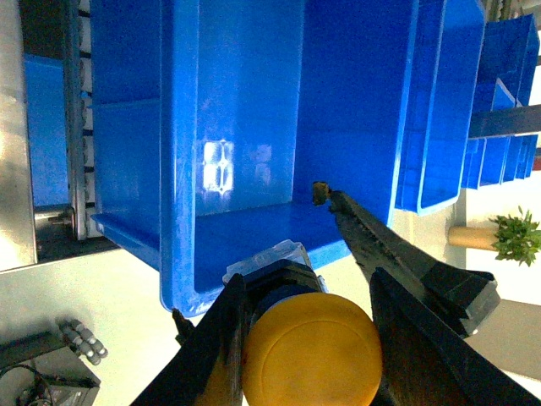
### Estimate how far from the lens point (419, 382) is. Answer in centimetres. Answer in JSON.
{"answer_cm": 7}

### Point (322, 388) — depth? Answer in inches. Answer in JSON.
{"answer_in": 3}

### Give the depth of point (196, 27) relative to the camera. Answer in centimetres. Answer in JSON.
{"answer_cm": 20}

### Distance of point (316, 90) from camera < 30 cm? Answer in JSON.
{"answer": false}

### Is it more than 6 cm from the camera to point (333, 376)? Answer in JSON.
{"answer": true}

